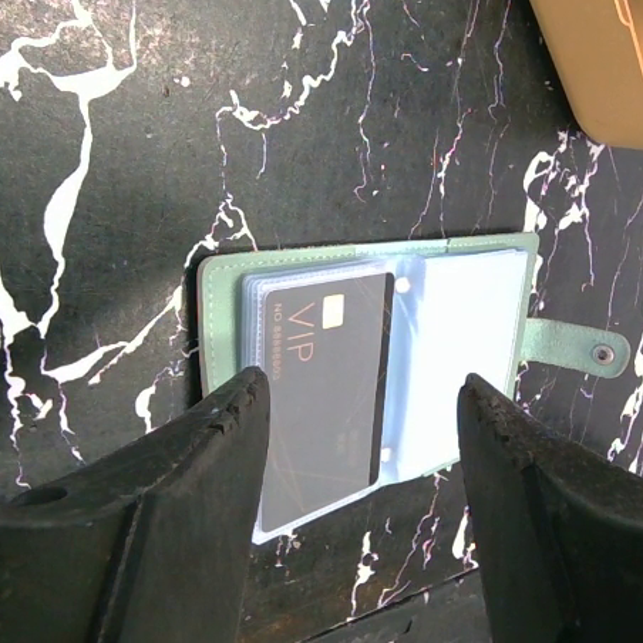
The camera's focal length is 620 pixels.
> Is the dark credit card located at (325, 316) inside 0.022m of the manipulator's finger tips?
no
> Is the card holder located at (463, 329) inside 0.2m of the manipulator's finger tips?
yes
